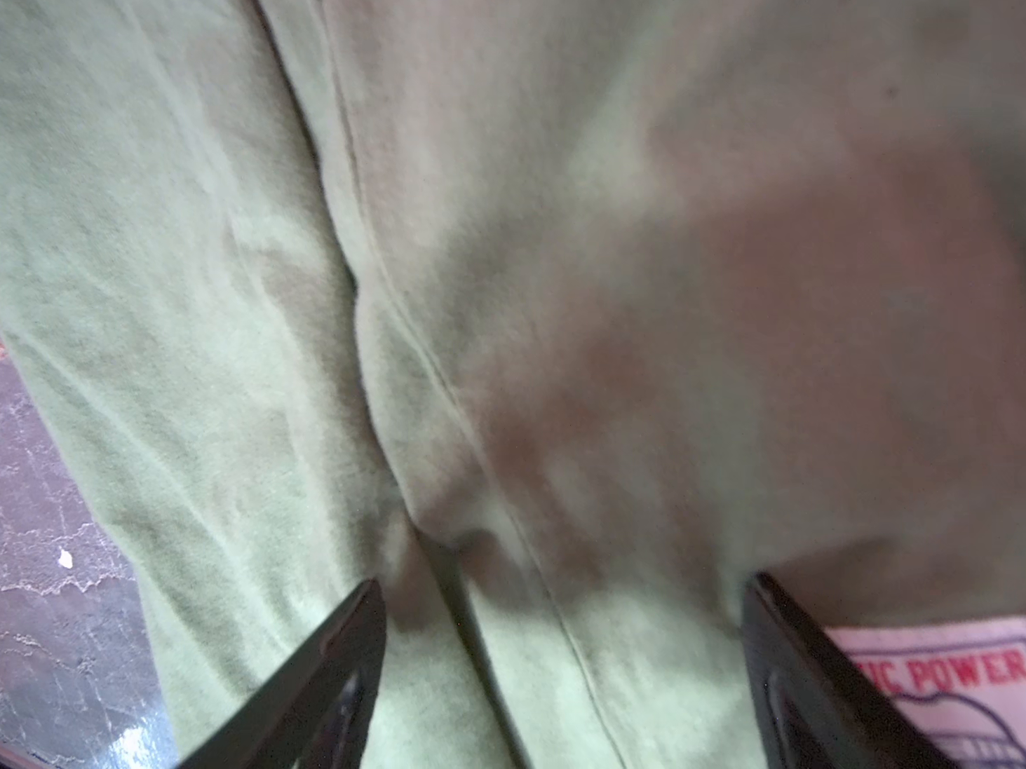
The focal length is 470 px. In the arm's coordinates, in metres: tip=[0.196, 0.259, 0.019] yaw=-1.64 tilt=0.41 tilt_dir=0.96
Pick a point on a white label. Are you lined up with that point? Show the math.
White label: pixel (974, 679)
Where the gripper would land: (560, 587)
Error right in the image: about 0.074 m
Error up in the image: about -0.003 m
Image right, in the arm's axes = (cos(yaw), sin(yaw)) = (cos(-1.64), sin(-1.64)) = (-0.069, -0.998)
Image up, in the arm's axes = (-sin(yaw), cos(yaw)) = (0.998, -0.069)
Move = error right * image right + error up * image up = 0.074 * (-0.069, -0.998) + (-0.003) * (0.998, -0.069) = (-0.008, -0.074) m
Target = tip + move = (0.196, 0.259) + (-0.008, -0.074) = (0.188, 0.185) m
Length of the move = sqrt((-0.008)^2 + (-0.074)^2) = 0.074 m
Lined up (within 0.02 m)? 0.074 >= 0.02, so no
